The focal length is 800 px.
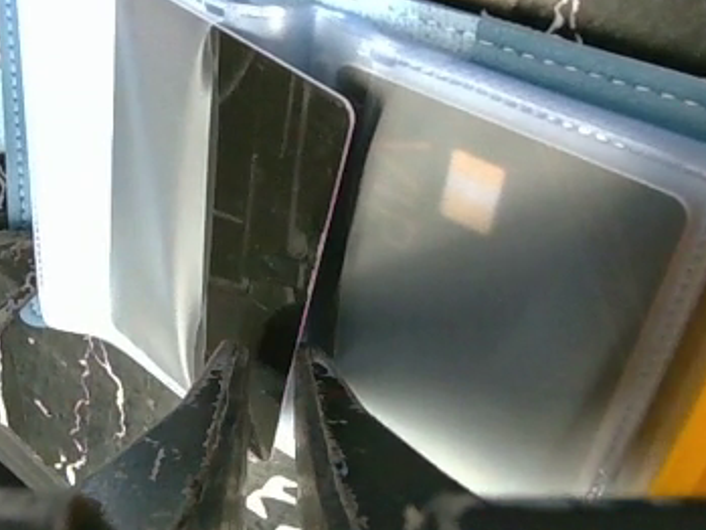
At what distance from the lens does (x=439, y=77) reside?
109 mm

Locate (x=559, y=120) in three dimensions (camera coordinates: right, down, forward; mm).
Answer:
(26, -18, 102)

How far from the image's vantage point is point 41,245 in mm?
175

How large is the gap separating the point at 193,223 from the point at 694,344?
8.4 centimetres

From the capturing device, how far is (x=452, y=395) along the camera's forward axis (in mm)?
130

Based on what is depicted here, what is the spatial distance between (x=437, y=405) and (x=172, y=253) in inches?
2.28

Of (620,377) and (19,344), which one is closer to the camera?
(620,377)

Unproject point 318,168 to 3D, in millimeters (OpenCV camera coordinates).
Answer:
(-5, -15, 120)

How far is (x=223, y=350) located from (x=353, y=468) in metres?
0.056

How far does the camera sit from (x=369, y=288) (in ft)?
0.427

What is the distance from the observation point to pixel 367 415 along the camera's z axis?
0.346 ft

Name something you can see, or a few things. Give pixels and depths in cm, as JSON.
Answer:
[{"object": "grey card", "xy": [498, 284], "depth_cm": 11.6}, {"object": "open card holder", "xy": [63, 112], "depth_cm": 15.1}, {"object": "dark credit card", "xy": [276, 205], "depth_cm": 12.9}]

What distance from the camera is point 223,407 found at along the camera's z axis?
0.108m

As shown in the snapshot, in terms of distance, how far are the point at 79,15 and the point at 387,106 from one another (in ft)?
0.208

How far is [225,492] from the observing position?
0.095m

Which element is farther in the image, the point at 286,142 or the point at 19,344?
the point at 19,344

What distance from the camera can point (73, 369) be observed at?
0.712 ft

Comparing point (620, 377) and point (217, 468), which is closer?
point (217, 468)
